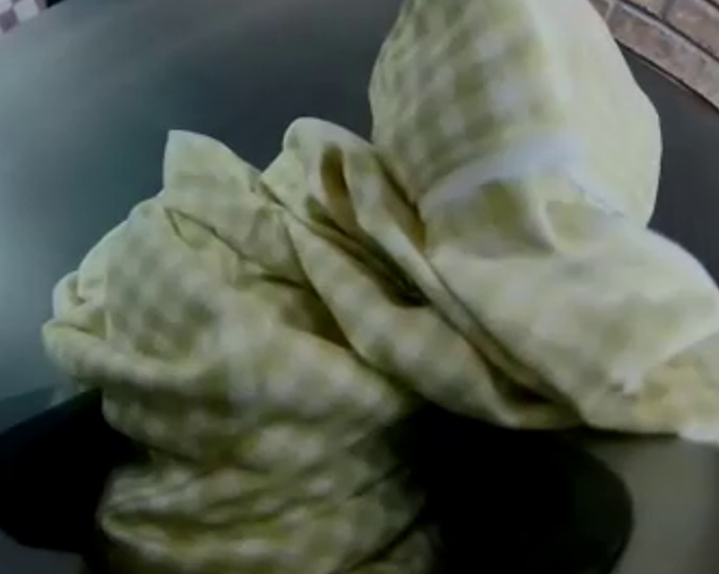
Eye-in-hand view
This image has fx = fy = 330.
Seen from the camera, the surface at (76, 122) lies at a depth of 155 millimetres.
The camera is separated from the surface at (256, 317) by 62 millimetres.
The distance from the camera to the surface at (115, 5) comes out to 253 millimetres.
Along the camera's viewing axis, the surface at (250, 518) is 65 millimetres out.
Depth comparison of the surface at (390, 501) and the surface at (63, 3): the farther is the surface at (63, 3).
